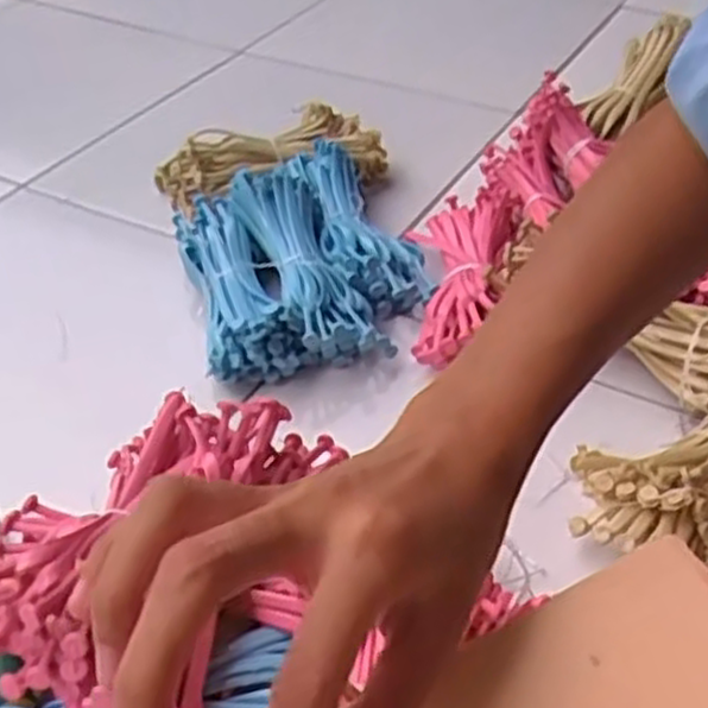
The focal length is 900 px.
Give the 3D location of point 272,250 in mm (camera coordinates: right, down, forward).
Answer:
(-67, -86, 751)

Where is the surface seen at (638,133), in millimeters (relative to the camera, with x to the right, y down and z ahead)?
(114, -88, 360)

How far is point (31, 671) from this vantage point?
1.439ft

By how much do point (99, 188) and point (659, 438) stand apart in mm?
716

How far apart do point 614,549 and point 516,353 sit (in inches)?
11.96

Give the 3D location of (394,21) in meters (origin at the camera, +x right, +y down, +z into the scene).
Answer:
(0.064, -0.517, 1.407)

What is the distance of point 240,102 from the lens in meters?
1.18

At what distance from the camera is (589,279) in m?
0.33

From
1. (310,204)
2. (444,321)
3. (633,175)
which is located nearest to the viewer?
(633,175)

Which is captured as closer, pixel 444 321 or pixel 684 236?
pixel 684 236

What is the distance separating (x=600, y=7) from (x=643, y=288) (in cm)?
173.1

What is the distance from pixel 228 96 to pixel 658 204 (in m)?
0.91

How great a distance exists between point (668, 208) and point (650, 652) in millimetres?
164

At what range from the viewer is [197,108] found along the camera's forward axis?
3.628 ft

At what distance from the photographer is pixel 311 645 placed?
22.0cm

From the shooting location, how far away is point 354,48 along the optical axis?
1330 mm

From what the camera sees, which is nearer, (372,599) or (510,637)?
(372,599)

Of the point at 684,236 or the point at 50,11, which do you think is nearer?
the point at 684,236

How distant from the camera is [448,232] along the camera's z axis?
799mm

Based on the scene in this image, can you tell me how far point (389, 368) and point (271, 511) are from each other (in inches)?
19.69

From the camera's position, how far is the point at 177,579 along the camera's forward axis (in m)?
0.21

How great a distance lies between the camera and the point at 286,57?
3.962ft

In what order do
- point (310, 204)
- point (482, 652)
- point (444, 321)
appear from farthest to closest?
point (310, 204), point (444, 321), point (482, 652)
